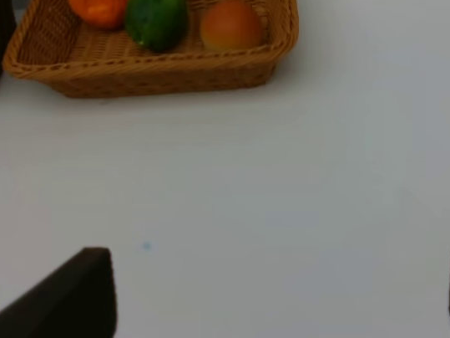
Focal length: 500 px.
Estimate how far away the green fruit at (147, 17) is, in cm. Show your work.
Actual size ≈ 6.7 cm
Opposite edges: (125, 17), (187, 17)
Size in the image = 187 − 125 = 62 px
Distance from the camera = focal length × actual size ÷ size in the image = 500 × 6.7 ÷ 62 = 54.0 cm
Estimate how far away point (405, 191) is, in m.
0.43
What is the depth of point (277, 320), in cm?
37.2
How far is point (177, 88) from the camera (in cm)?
52.5
